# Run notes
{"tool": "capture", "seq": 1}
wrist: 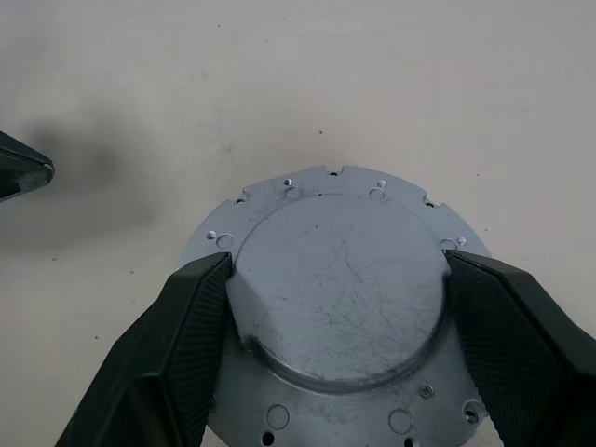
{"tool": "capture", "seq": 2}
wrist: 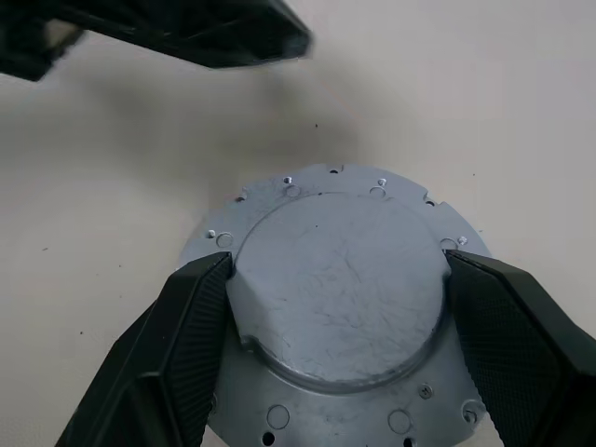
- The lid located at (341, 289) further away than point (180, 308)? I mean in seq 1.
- Yes.
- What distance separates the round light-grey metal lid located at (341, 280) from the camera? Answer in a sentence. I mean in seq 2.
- Its depth is about 92 mm.
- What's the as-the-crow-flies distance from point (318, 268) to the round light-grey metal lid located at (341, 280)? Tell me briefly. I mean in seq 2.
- Just about 7 mm.
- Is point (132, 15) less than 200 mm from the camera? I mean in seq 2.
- Yes.
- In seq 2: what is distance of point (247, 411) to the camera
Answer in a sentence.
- It's 80 mm away.
